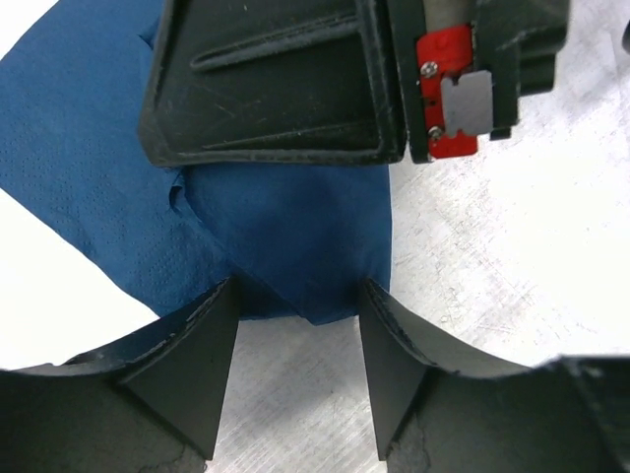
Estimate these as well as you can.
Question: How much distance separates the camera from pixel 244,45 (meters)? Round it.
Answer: roughly 0.08 m

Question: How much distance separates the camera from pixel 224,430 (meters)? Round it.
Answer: roughly 0.16 m

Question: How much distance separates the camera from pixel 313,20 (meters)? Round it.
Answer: roughly 0.07 m

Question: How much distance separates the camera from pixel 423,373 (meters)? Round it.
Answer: roughly 0.06 m

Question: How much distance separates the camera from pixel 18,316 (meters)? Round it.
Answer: roughly 0.14 m

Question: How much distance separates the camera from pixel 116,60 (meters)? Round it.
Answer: roughly 0.14 m

